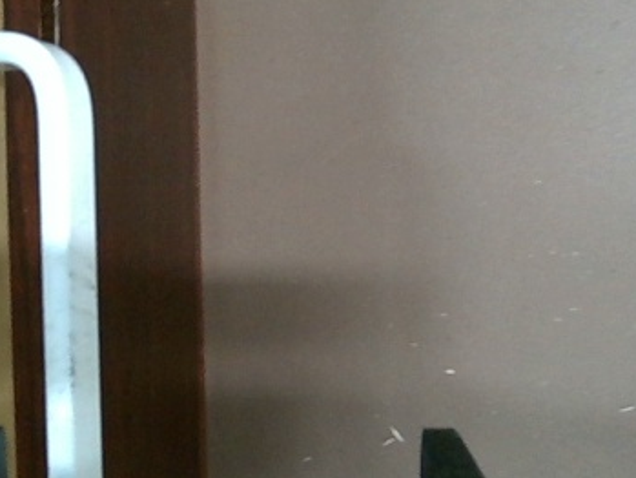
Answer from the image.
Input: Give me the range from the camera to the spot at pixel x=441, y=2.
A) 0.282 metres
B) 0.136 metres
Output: A
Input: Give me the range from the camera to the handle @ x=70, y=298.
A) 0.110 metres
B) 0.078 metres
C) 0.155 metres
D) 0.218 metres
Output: C
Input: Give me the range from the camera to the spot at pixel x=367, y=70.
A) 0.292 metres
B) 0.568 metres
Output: A
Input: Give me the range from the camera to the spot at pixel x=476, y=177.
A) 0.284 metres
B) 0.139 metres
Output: A
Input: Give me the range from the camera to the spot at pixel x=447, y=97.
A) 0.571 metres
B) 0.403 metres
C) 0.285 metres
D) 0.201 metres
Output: C
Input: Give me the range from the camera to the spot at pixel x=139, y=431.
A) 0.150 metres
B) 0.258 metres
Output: B
